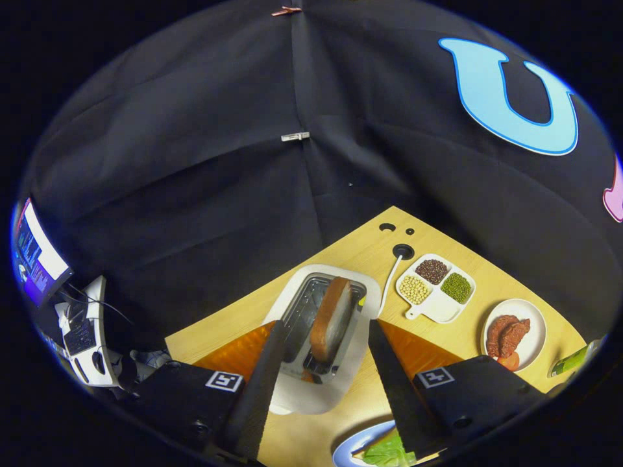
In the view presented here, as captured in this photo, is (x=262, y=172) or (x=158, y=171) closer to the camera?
(x=158, y=171)

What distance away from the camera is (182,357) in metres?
0.33

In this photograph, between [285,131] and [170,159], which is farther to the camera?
[285,131]

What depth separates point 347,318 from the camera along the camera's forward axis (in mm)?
225

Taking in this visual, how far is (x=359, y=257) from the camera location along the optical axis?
0.52 meters

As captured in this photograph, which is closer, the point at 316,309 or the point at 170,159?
the point at 316,309

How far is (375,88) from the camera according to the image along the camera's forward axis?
0.45 meters

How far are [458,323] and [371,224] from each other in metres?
0.40

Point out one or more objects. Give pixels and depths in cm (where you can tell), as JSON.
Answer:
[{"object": "green bottle", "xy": [571, 360]}, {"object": "wooden table", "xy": [361, 244], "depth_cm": 55.4}, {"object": "white divided dish", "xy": [435, 309], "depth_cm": 34.7}, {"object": "blue plate", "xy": [351, 448]}, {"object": "white toaster", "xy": [304, 395], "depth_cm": 15.8}, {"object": "monitor", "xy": [39, 253]}]

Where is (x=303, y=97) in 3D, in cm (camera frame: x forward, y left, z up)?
(64.0, 4.3, 58.3)

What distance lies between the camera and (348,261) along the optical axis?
51.2 centimetres

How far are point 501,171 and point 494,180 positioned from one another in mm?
35

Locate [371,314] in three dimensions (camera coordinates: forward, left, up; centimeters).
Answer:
(22.7, -6.9, -10.9)

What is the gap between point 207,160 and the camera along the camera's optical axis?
620mm

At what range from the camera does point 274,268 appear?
3.182 ft

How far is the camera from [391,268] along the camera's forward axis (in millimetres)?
470

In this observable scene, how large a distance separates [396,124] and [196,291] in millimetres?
1036

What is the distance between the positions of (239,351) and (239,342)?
0.01 metres
